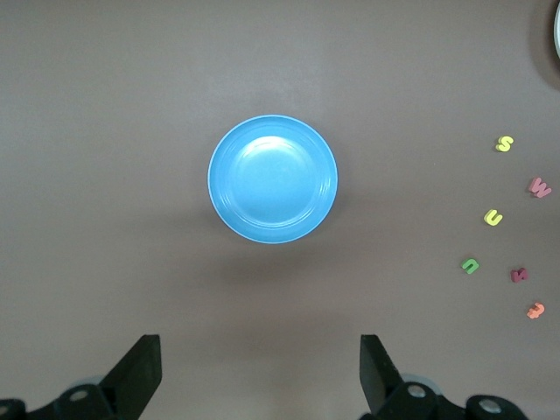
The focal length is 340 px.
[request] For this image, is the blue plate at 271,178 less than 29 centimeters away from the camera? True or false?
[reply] False
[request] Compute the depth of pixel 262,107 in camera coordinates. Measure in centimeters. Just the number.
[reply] 51.9
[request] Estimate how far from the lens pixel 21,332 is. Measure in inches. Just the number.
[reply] 22.5
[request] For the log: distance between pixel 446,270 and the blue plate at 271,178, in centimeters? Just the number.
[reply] 34.8
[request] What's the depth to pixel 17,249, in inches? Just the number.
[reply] 21.4
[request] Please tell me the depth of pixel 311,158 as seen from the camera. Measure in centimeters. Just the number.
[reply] 53.1
